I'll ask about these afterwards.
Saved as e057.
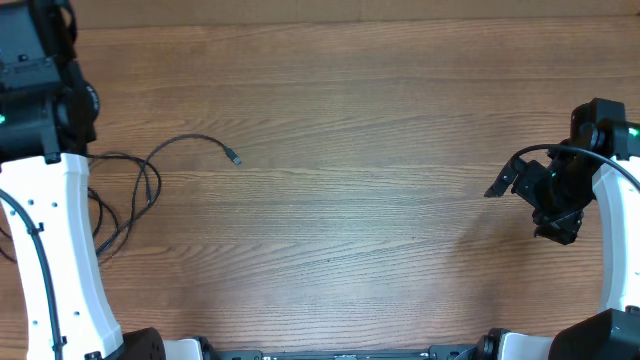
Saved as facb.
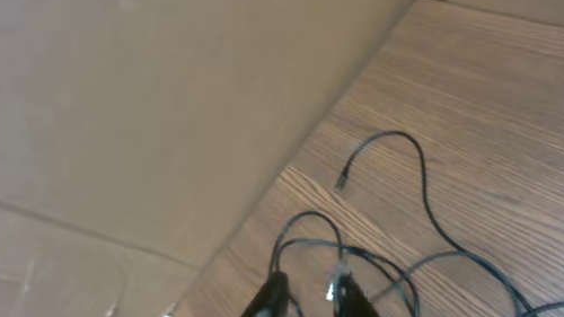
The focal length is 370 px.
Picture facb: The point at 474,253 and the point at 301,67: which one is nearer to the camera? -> The point at 474,253.
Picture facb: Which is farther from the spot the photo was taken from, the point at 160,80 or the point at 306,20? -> The point at 306,20.
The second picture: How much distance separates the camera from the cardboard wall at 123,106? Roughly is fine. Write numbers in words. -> Seventeen inches.
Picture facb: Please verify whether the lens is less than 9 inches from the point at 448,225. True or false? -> False.
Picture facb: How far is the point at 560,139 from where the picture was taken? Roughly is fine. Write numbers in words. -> Sixteen inches.
